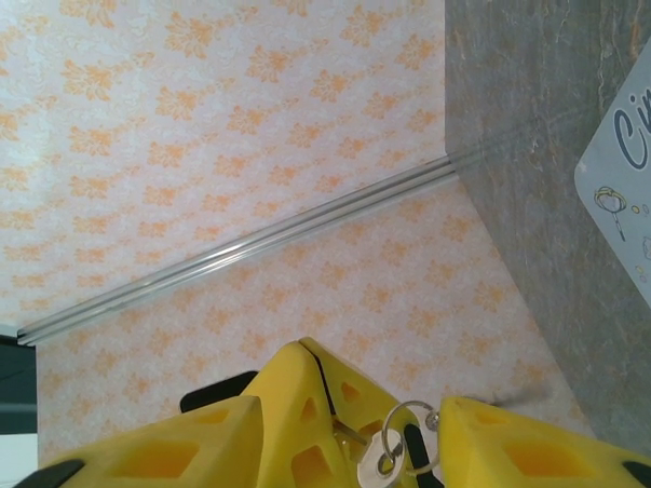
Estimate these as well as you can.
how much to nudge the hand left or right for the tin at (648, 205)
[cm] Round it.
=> 11 right
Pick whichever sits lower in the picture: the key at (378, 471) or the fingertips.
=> the key at (378, 471)
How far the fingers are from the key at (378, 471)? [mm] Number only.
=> 29
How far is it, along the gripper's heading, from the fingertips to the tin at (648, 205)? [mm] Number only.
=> 85
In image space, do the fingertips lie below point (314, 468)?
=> no
